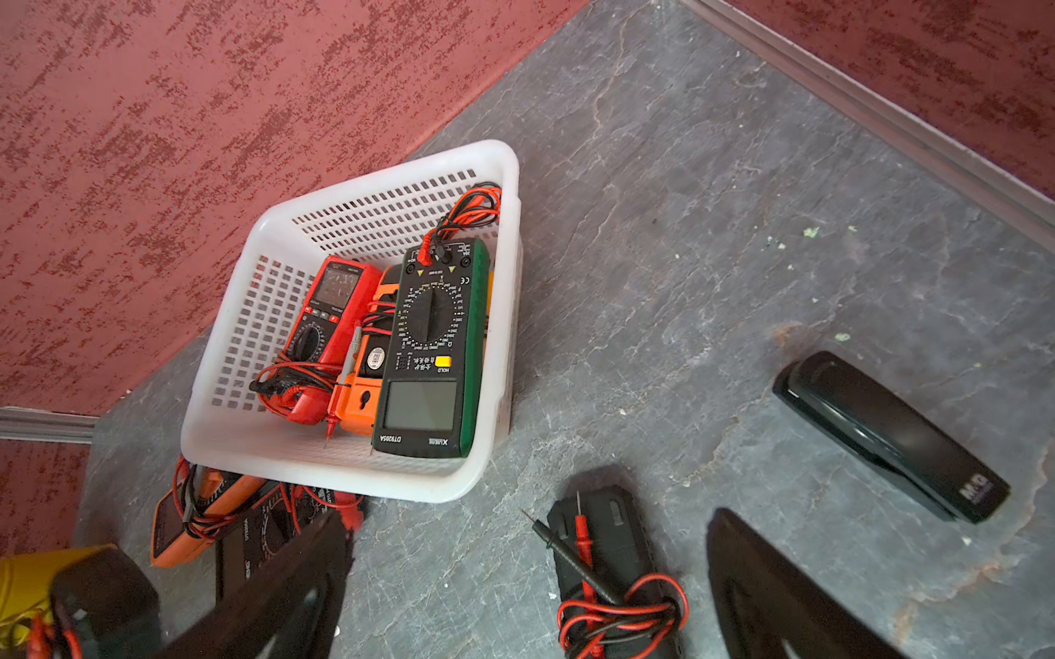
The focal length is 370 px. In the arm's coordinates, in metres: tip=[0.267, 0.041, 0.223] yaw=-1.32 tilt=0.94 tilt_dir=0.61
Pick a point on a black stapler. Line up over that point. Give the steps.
Black stapler: at (851, 408)
Where the gripper would land: (647, 506)
Error right in the image ≈ 0.124 m
Error up in the image ≈ 0.051 m
Image right, in the arm's axes = (cos(yaw), sin(yaw)) = (cos(-1.32), sin(-1.32)) = (0.248, -0.969)
Image up, in the arm's axes = (-sin(yaw), cos(yaw)) = (0.969, 0.248)
Move = error right * image right + error up * image up = 0.124 * (0.248, -0.969) + 0.051 * (0.969, 0.248) = (0.080, -0.108) m
New position = tip + move = (0.267, 0.041) + (0.080, -0.108) = (0.347, -0.067) m
Length of the move = sqrt(0.080^2 + (-0.108)^2) = 0.134 m
Already lined up (within 0.02 m)? 0.134 >= 0.02, so no
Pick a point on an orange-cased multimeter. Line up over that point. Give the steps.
Orange-cased multimeter: at (346, 280)
Where the gripper would land: (647, 506)
Error right in the image ≈ -0.289 m
Error up in the image ≈ 0.209 m
Image right, in the arm's axes = (cos(yaw), sin(yaw)) = (cos(-1.32), sin(-1.32)) = (0.248, -0.969)
Image up, in the arm's axes = (-sin(yaw), cos(yaw)) = (0.969, 0.248)
Move = error right * image right + error up * image up = -0.289 * (0.248, -0.969) + 0.209 * (0.969, 0.248) = (0.131, 0.332) m
New position = tip + move = (0.267, 0.041) + (0.131, 0.332) = (0.398, 0.373) m
Length of the move = sqrt(0.131^2 + 0.332^2) = 0.357 m
Already lined up (within 0.02 m)? 0.357 >= 0.02, so no
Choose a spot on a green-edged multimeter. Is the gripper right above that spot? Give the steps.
Green-edged multimeter: at (434, 364)
Where the gripper would land: (647, 506)
Error right in the image ≈ -0.138 m
Error up in the image ≈ 0.094 m
Image right, in the arm's axes = (cos(yaw), sin(yaw)) = (cos(-1.32), sin(-1.32)) = (0.248, -0.969)
Image up, in the arm's axes = (-sin(yaw), cos(yaw)) = (0.969, 0.248)
Move = error right * image right + error up * image up = -0.138 * (0.248, -0.969) + 0.094 * (0.969, 0.248) = (0.057, 0.157) m
New position = tip + move = (0.267, 0.041) + (0.057, 0.157) = (0.324, 0.198) m
Length of the move = sqrt(0.057^2 + 0.157^2) = 0.167 m
Lined up (within 0.02 m)? 0.167 >= 0.02, so no
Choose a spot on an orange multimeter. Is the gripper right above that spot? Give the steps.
Orange multimeter: at (357, 390)
Where the gripper would land: (647, 506)
Error right in the image ≈ -0.246 m
Error up in the image ≈ 0.090 m
Image right, in the arm's axes = (cos(yaw), sin(yaw)) = (cos(-1.32), sin(-1.32)) = (0.248, -0.969)
Image up, in the arm's axes = (-sin(yaw), cos(yaw)) = (0.969, 0.248)
Move = error right * image right + error up * image up = -0.246 * (0.248, -0.969) + 0.090 * (0.969, 0.248) = (0.026, 0.261) m
New position = tip + move = (0.267, 0.041) + (0.026, 0.261) = (0.293, 0.302) m
Length of the move = sqrt(0.026^2 + 0.261^2) = 0.262 m
Lined up (within 0.02 m)? 0.262 >= 0.02, so no
